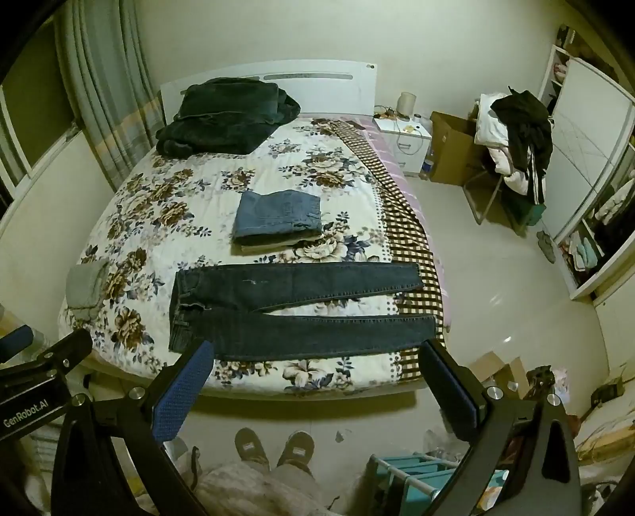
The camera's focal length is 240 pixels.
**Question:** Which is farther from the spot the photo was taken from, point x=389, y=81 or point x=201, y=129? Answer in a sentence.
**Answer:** Point x=389, y=81 is farther.

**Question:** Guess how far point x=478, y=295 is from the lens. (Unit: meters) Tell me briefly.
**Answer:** Looks like 1.275 metres.

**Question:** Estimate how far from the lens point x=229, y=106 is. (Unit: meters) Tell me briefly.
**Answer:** About 1.182 metres from the camera.

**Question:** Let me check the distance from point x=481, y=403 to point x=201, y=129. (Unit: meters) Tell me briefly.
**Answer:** About 1.545 metres apart.

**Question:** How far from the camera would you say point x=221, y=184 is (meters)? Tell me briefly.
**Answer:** 1.045 metres or so.

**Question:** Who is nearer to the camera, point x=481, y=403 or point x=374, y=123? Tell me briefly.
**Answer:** point x=481, y=403

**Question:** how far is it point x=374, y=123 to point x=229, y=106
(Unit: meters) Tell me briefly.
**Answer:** Roughly 1.027 metres.

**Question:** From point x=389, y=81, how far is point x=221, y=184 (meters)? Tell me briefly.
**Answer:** Estimated: 1.494 metres.

